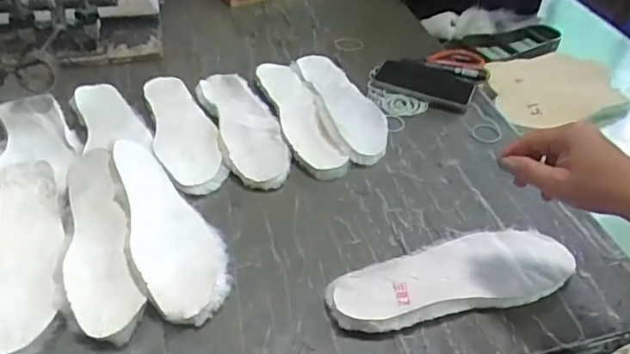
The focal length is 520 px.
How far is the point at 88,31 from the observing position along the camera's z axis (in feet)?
3.004

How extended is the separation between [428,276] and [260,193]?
0.238 m

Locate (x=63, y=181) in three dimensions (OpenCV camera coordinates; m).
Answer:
(-0.315, 0.006, 0.652)

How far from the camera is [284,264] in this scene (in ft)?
1.953

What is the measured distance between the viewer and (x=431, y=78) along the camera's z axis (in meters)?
0.847

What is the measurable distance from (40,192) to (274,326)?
1.110 ft

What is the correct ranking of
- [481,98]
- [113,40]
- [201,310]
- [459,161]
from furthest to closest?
[113,40] → [481,98] → [459,161] → [201,310]

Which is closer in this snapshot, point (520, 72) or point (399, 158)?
point (399, 158)

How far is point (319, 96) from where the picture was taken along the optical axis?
2.558ft

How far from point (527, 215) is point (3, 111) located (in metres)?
0.731

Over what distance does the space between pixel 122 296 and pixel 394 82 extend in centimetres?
52.0

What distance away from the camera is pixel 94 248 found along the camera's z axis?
1.855 ft

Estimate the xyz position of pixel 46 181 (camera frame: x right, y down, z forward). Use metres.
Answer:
(-0.332, 0.006, 0.645)

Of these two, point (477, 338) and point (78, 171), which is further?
point (78, 171)

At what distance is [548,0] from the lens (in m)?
1.131

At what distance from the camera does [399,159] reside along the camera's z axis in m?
0.725

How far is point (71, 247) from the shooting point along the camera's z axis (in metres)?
0.568

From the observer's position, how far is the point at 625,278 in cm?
58.2

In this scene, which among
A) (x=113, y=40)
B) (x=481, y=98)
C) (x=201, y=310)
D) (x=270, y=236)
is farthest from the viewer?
(x=113, y=40)

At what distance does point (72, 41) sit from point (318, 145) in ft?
1.702

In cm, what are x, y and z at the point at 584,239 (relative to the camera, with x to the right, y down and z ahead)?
(32.3, 7.5, 62.4)

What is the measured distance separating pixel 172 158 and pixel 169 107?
0.381ft

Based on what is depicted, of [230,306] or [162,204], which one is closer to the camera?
[230,306]
